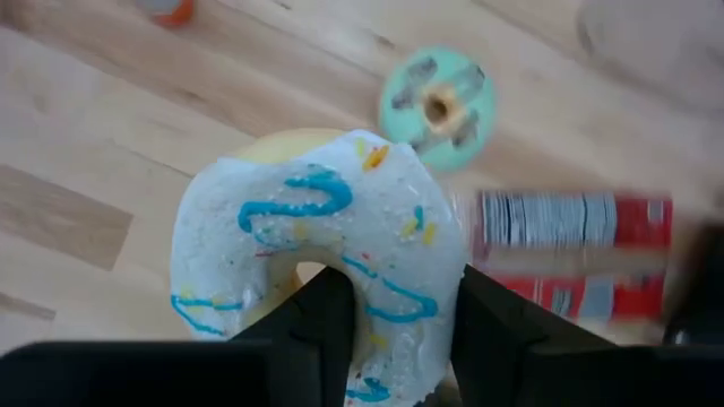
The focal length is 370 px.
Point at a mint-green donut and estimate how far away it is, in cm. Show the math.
Pixel: (438, 67)
Edge pixels: (392, 74), (486, 137)
Apparent size = √((486 - 392)² + (137 - 74)²) = 113 px
Real size ≈ 8.0 cm
Depth = focal length × real size / apparent size = 370 × 8.0 / 113 = 26.2 cm
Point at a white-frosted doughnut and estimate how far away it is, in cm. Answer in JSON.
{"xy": [343, 208], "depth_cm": 7.9}
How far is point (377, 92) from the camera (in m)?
0.272
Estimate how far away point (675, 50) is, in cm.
28.9
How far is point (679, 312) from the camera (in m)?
0.306
